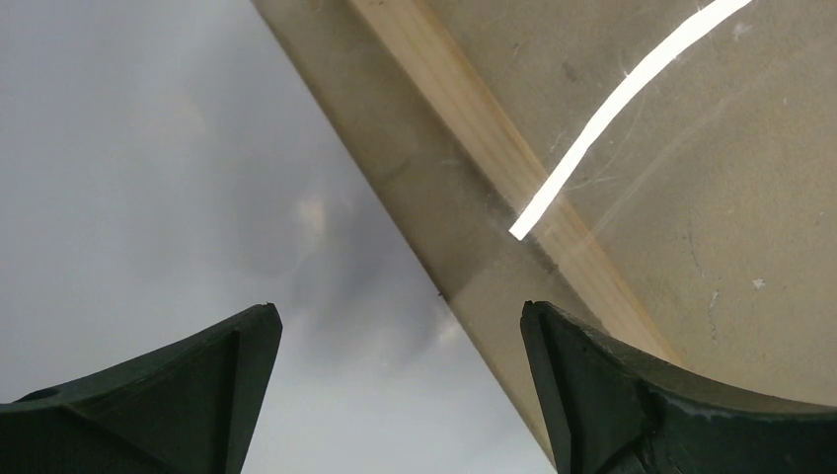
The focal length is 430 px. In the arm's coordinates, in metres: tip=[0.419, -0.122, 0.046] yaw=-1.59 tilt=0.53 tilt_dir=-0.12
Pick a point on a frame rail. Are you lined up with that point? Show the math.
Frame rail: pixel (475, 129)
Where the gripper would land: (401, 281)
Offset right in the image ≈ 0.028 m
Offset up in the image ≈ 0.061 m
Image right, in the arm's axes = (cos(yaw), sin(yaw)) = (cos(-1.59), sin(-1.59)) = (-0.019, -1.000)
Image up, in the arm's axes = (-sin(yaw), cos(yaw)) = (1.000, -0.019)
Move = offset right × image right + offset up × image up = 0.028 × (-0.019, -1.000) + 0.061 × (1.000, -0.019) = (0.060, -0.029) m
New position = tip + move = (0.419, -0.122) + (0.060, -0.029) = (0.479, -0.151) m
Length of the move = √(0.060² + (-0.029)²) = 0.067 m
Lined up (within 0.02 m)? 0.067 ≥ 0.02, so no
